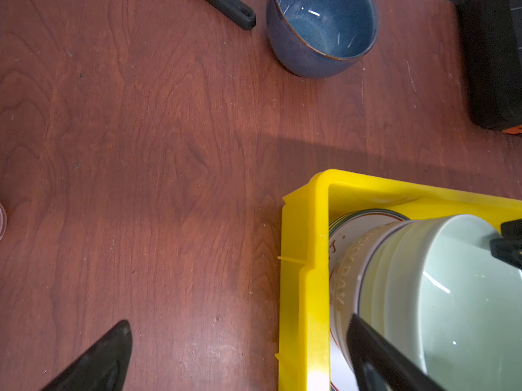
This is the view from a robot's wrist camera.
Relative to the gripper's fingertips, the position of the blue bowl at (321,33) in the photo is higher.
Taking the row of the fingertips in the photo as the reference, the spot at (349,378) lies below it.
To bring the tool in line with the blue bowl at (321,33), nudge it right.
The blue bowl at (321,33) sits 32.1 cm from the camera.
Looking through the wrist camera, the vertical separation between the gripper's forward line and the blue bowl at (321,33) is 15.2 cm up.
